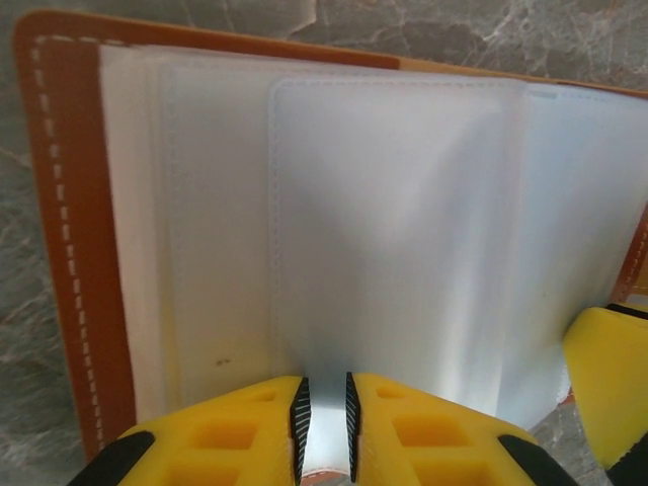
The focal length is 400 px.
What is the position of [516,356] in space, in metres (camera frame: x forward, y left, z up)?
(0.121, -0.061, -0.035)

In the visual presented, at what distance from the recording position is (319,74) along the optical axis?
0.236ft

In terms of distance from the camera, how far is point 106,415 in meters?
0.078

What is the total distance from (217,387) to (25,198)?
50 millimetres

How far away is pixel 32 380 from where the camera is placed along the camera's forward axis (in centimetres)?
7.2

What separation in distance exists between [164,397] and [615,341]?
4.37 inches

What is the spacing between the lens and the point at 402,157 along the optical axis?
82 mm

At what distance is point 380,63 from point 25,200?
6.6 cm

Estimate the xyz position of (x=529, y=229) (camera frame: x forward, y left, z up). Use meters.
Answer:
(0.105, -0.056, 0.004)

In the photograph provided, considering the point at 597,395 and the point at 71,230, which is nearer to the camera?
the point at 71,230

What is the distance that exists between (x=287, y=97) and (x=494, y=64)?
0.050 metres

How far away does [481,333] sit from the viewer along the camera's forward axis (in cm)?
11.0

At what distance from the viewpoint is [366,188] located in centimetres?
8.2

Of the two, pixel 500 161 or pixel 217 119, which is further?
pixel 500 161

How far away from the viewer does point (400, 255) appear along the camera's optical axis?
91 millimetres

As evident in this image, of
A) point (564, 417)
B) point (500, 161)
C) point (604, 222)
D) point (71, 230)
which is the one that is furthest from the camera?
point (564, 417)

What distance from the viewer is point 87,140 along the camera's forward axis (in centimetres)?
6.2
